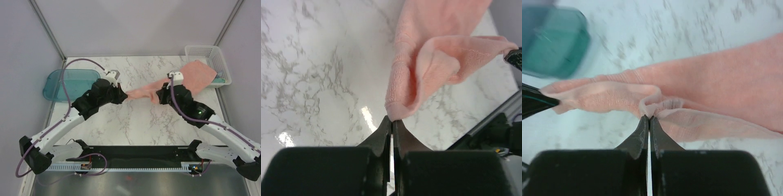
1. what depth is the spot at pixel (x=570, y=78) at
A) 0.511 m B) 0.804 m
A)
2. Need the farther of the spot at pixel (x=641, y=77) and the towel @ (x=717, y=78) from the camera.
A) the spot at pixel (x=641, y=77) B) the towel @ (x=717, y=78)
B)
3. Distance of the towel @ (x=717, y=78) relative to the spot at pixel (x=617, y=132)?
A) 0.152 m B) 0.520 m C) 0.281 m D) 0.082 m
C)
4. Does the spot at pixel (x=642, y=41) sit beyond the 0.63 m mark from the camera?
A) Yes B) No
B)
5. The spot at pixel (x=587, y=18) is further than the spot at pixel (x=617, y=132) by how much?
A) 0.150 m B) 0.210 m
A)
6. How much is the distance from the spot at pixel (x=547, y=55) to the spot at pixel (x=641, y=77)?
A) 0.225 m B) 0.108 m C) 0.052 m D) 0.467 m
D)
7. Please identify which of the spot at pixel (x=547, y=55) and the spot at pixel (x=558, y=182) is nearest the camera.
A) the spot at pixel (x=547, y=55) B) the spot at pixel (x=558, y=182)
B)
8. Measure the spot at pixel (x=570, y=78) to the spot at pixel (x=558, y=182), straight line.
A) 1.168 m B) 0.255 m C) 0.545 m D) 0.119 m
C)
